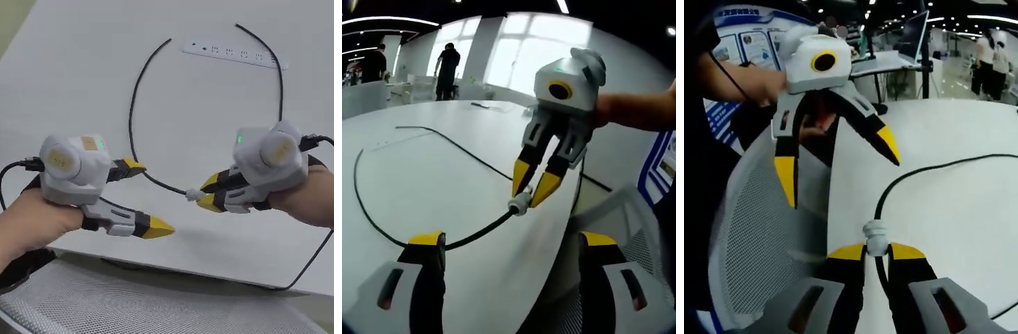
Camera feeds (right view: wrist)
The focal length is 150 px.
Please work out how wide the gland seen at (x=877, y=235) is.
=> That'd be about 0.7 in.
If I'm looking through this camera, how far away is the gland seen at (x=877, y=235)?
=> I'd say 4.6 in.
